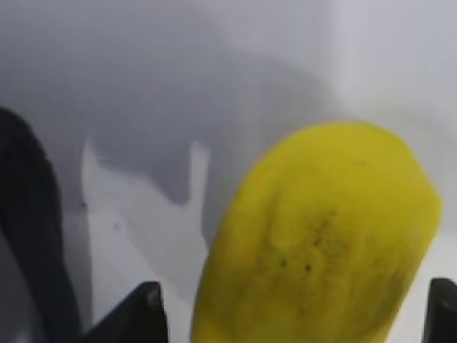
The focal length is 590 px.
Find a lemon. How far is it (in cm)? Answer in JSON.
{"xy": [319, 274], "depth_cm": 11.1}
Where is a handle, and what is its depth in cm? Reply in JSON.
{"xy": [21, 181], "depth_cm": 15.9}
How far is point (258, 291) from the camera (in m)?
0.113
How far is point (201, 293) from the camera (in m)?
0.123
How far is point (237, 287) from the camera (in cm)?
11.5
